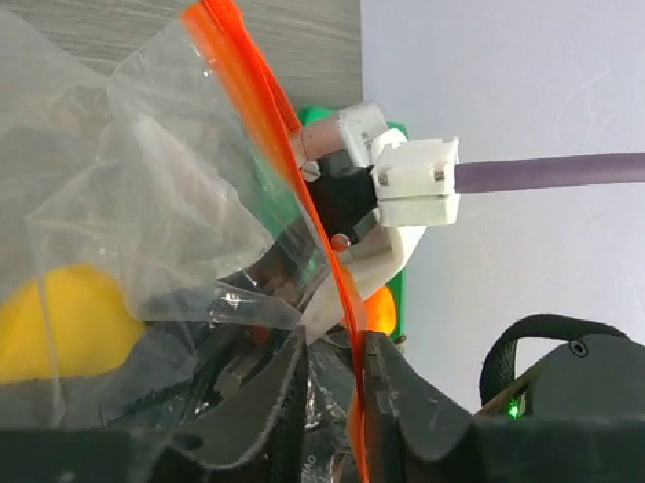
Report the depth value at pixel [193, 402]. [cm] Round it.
14 centimetres

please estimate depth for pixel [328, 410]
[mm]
166 millimetres

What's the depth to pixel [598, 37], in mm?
591 millimetres

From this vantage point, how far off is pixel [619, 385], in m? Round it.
0.12 metres

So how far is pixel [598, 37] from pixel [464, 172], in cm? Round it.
58 centimetres

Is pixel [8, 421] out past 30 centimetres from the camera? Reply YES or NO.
NO

